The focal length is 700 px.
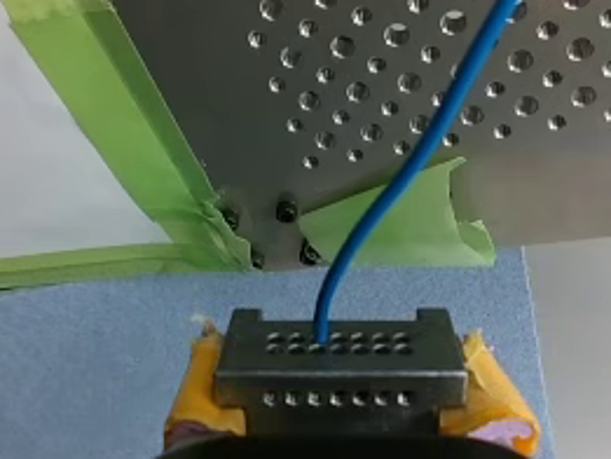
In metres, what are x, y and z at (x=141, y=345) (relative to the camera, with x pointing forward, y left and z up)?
(0.443, 0.103, -0.073)

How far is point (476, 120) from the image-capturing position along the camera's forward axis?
11.01 inches

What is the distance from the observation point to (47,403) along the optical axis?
0.48m

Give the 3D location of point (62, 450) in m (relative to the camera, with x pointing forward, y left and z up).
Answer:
(0.497, 0.172, -0.156)

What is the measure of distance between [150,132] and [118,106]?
0.02 meters

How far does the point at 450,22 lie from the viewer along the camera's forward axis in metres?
0.25

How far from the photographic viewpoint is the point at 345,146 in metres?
0.30

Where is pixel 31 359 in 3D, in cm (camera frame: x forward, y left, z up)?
(45.8, 17.6, -8.4)

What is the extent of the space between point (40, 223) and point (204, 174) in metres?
0.11

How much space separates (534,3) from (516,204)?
95 mm

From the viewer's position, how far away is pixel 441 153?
0.29 meters

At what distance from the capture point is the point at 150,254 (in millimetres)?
385

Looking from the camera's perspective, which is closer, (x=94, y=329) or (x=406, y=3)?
(x=406, y=3)

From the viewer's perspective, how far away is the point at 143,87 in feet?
0.96

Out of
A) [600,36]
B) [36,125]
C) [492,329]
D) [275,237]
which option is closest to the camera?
[600,36]

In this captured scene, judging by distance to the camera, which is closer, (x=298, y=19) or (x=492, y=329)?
(x=298, y=19)

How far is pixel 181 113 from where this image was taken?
0.983ft

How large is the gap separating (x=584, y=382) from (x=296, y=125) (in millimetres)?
454

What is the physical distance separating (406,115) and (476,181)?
4.6 cm

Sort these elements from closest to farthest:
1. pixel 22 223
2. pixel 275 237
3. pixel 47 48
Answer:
pixel 47 48 → pixel 275 237 → pixel 22 223

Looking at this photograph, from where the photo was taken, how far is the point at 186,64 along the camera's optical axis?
281mm

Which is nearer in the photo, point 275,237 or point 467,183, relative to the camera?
point 467,183

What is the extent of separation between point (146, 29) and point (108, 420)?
0.30 meters
